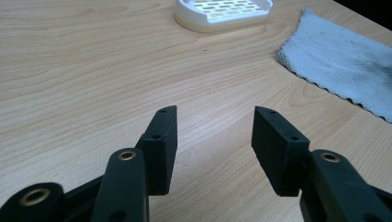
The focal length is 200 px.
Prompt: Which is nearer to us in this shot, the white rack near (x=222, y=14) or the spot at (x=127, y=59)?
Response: Pretty sure it's the spot at (x=127, y=59).

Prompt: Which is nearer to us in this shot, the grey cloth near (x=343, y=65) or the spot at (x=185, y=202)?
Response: Pretty sure it's the spot at (x=185, y=202).

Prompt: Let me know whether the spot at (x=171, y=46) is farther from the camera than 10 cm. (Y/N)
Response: Y

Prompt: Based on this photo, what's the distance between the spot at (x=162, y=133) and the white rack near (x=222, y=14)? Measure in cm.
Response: The distance is about 25.4 cm.

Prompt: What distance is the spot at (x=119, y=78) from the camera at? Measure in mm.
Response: That's 182 mm.

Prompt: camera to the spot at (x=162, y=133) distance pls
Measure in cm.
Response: The depth is 7.6 cm.

